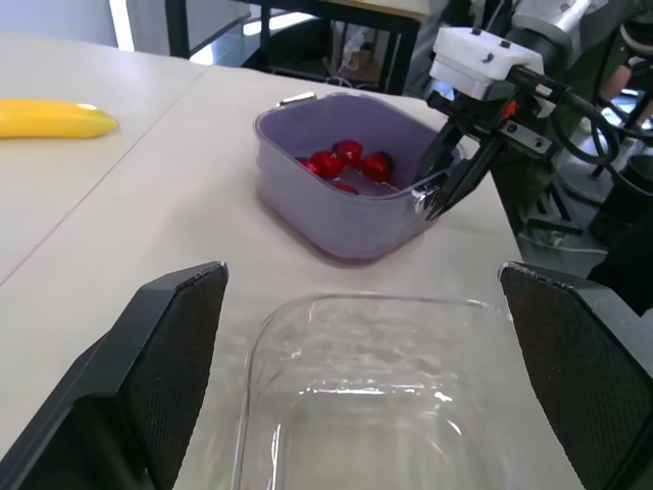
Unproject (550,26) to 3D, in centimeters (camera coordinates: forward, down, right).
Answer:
(25.4, -14.3, 14.4)

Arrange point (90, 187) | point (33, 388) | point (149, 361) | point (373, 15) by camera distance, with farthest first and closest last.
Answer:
point (373, 15)
point (90, 187)
point (33, 388)
point (149, 361)

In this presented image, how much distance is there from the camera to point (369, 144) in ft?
1.339

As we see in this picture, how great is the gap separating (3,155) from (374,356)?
0.374 meters

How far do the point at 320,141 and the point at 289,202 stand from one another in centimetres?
10.6

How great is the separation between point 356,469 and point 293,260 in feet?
0.505

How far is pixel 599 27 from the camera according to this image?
0.884 ft

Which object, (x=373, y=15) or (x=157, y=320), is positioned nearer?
(x=157, y=320)

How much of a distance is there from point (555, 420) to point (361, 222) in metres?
0.212

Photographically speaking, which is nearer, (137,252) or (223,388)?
(223,388)

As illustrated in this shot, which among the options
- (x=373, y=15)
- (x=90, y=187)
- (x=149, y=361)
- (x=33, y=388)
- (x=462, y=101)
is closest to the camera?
(x=149, y=361)

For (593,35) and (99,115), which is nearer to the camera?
(593,35)

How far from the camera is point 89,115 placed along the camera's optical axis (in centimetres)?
39.4

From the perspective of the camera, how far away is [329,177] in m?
0.379

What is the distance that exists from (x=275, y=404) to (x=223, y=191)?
0.680 ft

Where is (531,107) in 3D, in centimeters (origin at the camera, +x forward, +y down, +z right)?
(25.0, -8.8, 12.8)

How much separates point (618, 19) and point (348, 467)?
0.345 meters

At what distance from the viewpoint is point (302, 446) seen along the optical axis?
0.212 meters

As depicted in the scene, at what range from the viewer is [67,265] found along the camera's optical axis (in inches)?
10.89

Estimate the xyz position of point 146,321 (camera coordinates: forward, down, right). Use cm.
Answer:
(6.6, 1.2, -3.0)

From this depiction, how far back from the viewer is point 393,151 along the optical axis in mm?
398

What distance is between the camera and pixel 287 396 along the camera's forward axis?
229 mm

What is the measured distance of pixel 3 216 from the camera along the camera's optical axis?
304 mm
